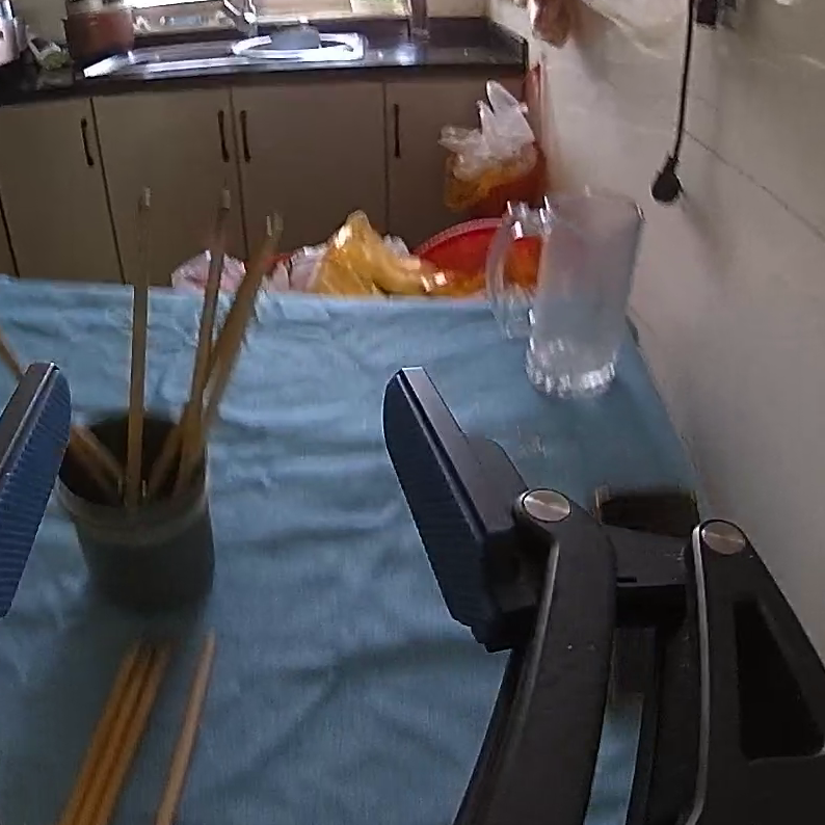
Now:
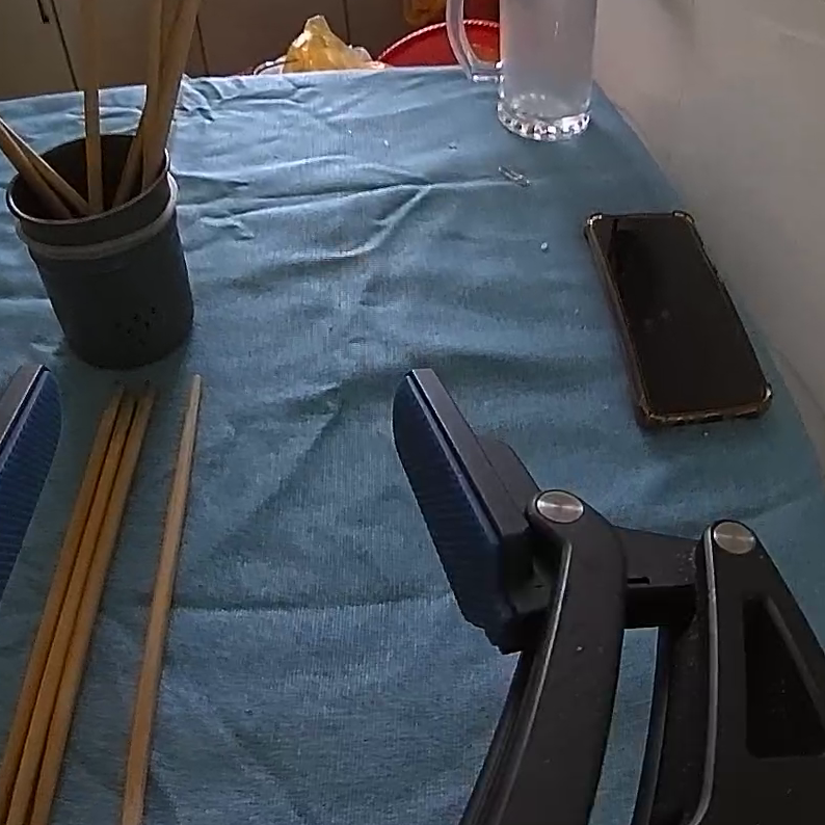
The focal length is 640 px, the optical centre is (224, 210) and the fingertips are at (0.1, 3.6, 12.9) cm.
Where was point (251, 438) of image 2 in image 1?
[255, 697]
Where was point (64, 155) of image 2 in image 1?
[109, 427]
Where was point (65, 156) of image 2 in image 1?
[110, 428]
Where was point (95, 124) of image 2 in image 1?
[139, 396]
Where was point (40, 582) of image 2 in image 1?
[57, 795]
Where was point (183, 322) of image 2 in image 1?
[204, 575]
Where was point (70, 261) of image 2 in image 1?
[105, 542]
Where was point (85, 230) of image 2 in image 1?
[121, 516]
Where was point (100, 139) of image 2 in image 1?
[143, 417]
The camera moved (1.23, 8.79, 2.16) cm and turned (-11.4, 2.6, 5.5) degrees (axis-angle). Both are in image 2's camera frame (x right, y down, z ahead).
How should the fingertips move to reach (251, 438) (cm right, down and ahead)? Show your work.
Same point in image 1: (255, 697)
Lens distortion: too large to triangulate
Depth: about 28.4 cm
Right of the camera: about 1.2 cm
Down from the camera: about 10.6 cm
From the fingertips = (right, down, depth) - fingertips = (1.2, 10.6, 28.4) - (0.1, 3.6, 12.9) = (1.1, 7.0, 15.5) cm
If I closed now, would that point be between the fingertips? no
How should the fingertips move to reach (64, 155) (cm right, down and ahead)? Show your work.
Same point in image 1: (109, 427)
Lens distortion: too large to triangulate
Depth: about 33.2 cm
Right of the camera: about -8.5 cm
Down from the camera: about -2.9 cm
From the fingertips = (right, down, depth) - fingertips = (-8.5, -2.9, 33.2) - (0.1, 3.6, 12.9) = (-8.6, -6.5, 20.3) cm
If I closed now, would that point be between the fingertips? no
